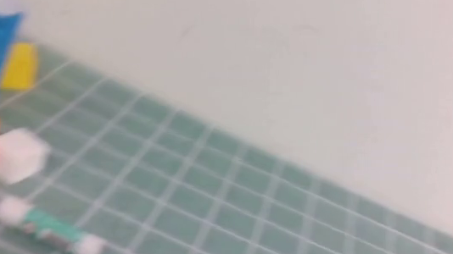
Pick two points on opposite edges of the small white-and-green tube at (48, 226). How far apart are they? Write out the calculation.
Real size ≈ 1.7 cm
Edge pixels: (43, 239), (53, 218)
Apparent size = √((53 - 43)² + (239 - 218)²) = 23 px
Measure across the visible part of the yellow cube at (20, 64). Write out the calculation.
Real size ≈ 4.7 cm
Edge pixels: (15, 89), (25, 42)
Apparent size = √((25 - 15)² + (89 - 42)²) = 48 px
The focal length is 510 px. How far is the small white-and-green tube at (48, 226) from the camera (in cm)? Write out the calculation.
Distance = focal length · real size / apparent size = 510 · 1.7 / 23 = 37.7 cm
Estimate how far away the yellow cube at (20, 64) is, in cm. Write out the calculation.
Distance = focal length · real size / apparent size = 510 · 4.7 / 48 = 49.9 cm
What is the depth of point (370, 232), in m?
0.523
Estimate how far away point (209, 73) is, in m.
0.575
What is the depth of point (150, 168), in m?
0.481
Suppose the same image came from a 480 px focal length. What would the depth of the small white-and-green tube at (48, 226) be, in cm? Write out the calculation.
Distance = focal length · real size / apparent size = 480 · 1.7 / 23 = 35.5 cm
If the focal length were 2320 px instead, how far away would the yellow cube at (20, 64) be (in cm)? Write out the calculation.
Distance = focal length · real size / apparent size = 2320 · 4.7 / 48 = 227.2 cm
